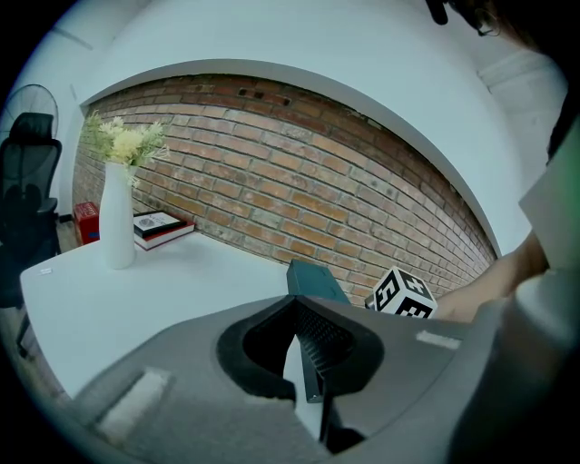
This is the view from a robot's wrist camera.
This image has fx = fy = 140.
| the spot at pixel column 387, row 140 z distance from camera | 44.5 centimetres |
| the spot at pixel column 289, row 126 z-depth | 44.5 centimetres |
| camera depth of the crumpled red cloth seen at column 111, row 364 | no crumpled red cloth visible |
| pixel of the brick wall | column 308, row 195 |
